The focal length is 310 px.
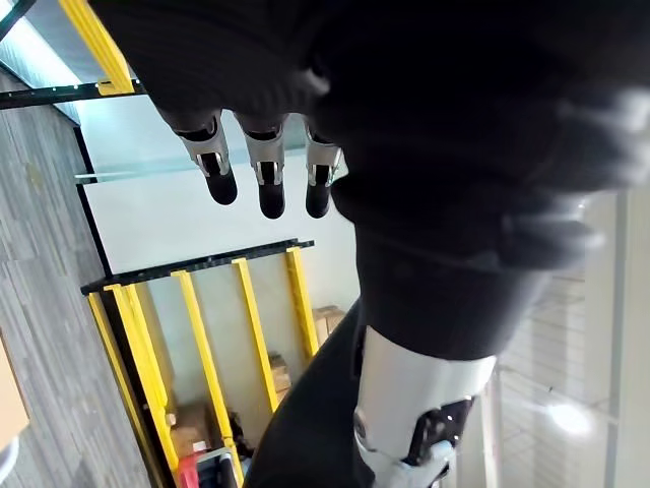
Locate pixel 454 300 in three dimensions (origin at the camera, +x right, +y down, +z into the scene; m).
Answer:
(0.030, 0.011, 0.076)

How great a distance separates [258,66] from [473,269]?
0.216ft

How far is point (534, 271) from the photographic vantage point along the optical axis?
0.072 m

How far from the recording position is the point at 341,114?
0.221 feet

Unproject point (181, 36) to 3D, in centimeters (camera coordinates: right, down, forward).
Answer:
(-3.0, -4.5, 6.3)

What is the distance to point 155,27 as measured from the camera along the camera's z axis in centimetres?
6.2

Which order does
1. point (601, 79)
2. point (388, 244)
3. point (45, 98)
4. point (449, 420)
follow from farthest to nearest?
point (45, 98), point (449, 420), point (388, 244), point (601, 79)

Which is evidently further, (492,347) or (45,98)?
(45,98)

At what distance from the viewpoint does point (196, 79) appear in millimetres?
73

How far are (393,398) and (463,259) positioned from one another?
0.055m

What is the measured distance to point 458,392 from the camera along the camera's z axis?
0.093 m

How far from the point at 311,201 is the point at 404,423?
0.370ft

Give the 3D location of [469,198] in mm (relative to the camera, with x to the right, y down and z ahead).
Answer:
(29, -12, 64)

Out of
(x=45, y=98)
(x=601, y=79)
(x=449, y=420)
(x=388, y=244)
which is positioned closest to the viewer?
(x=601, y=79)

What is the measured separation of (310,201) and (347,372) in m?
0.091

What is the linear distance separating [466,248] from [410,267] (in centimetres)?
1.3

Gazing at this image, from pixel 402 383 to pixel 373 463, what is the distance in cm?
3.7

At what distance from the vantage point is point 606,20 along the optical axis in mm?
45

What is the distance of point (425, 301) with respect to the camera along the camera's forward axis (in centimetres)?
7.9

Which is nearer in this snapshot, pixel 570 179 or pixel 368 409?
pixel 570 179

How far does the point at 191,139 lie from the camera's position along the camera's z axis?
125mm

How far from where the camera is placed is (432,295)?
0.077 meters

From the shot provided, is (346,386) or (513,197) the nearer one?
(513,197)
